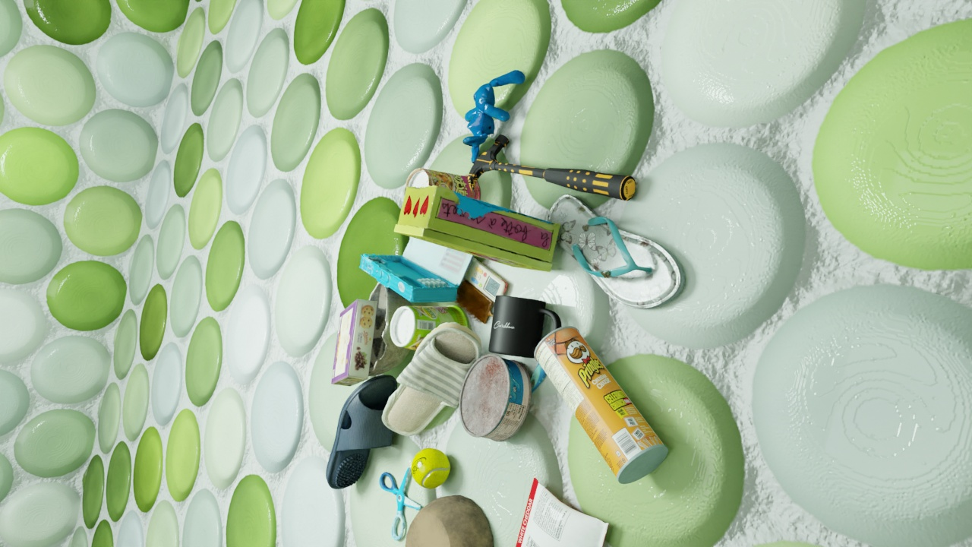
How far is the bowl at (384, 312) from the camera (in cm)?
129.6
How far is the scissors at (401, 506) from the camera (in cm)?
127.4
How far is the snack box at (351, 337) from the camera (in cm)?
129.8
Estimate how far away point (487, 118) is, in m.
1.156
